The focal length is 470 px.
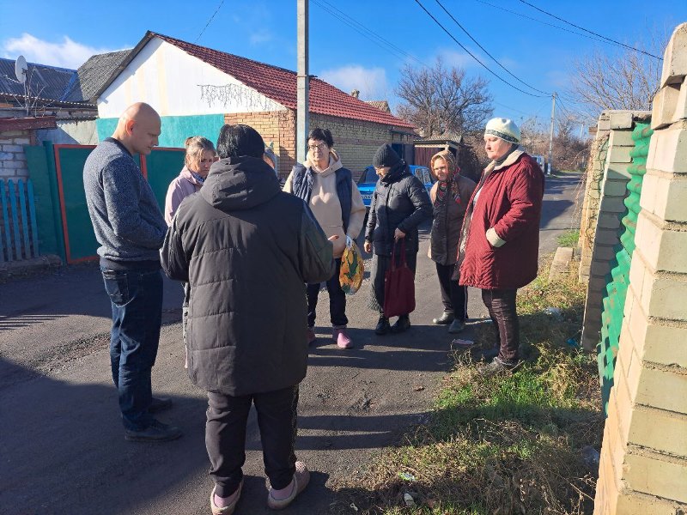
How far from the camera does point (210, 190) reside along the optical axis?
1996 millimetres

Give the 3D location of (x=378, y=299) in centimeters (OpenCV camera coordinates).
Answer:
(34, 40, 455)

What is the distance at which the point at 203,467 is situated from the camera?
272cm

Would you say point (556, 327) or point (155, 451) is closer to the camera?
point (155, 451)

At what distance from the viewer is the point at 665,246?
58.3 inches

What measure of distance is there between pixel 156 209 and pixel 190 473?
1.56 m

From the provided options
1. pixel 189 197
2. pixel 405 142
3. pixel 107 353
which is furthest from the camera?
pixel 405 142

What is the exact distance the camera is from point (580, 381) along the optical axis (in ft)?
11.4

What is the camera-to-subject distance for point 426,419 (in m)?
3.16

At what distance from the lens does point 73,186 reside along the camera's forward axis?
7.70 m

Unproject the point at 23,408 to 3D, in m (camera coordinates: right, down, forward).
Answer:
(-2.29, 1.08, 3.35)

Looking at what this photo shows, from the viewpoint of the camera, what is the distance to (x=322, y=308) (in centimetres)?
568

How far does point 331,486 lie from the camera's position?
2529 millimetres

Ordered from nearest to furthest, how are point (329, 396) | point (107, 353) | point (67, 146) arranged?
point (329, 396) < point (107, 353) < point (67, 146)

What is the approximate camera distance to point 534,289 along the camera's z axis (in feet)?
19.5

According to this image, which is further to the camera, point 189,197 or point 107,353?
point 107,353

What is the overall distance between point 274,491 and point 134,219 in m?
1.64

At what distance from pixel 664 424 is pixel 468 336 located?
10.3 ft

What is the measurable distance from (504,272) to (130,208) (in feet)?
8.38

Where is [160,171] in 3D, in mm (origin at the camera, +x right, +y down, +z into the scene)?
(-3611, -1700, 9227)

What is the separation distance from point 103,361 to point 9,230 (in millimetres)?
4202

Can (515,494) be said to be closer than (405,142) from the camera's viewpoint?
Yes

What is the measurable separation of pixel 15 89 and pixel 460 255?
26.4 m
